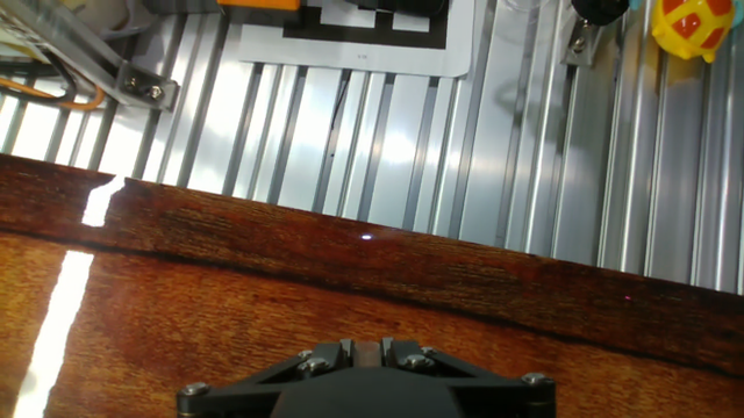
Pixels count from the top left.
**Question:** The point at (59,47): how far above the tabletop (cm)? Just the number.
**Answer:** 11

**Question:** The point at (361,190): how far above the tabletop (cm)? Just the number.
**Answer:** 0

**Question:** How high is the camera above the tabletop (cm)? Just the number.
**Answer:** 44

